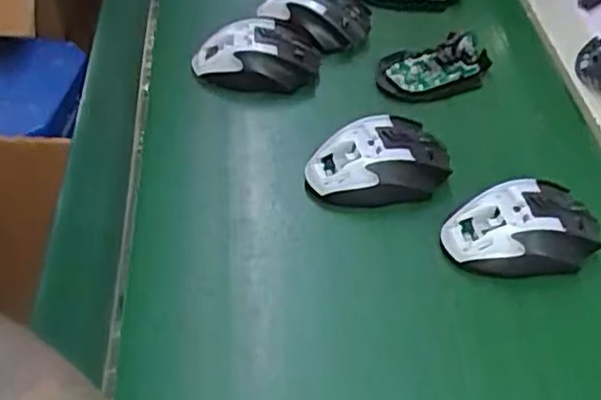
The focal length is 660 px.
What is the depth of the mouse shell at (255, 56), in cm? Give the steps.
Opposite edges: (192, 56), (320, 63)
Actual size ≈ 12.0 cm
Apparent size = √((320 − 192)² + (63 − 56)²) = 128 px
Depth = focal length × actual size / apparent size = 660 × 12.0 / 128 = 61.9 cm
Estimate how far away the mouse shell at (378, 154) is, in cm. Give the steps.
Opposite edges: (304, 171), (447, 151)
Actual size ≈ 11.6 cm
Apparent size = √((447 − 304)² + (171 − 151)²) = 144 px
Depth = focal length × actual size / apparent size = 660 × 11.6 / 144 = 53.2 cm
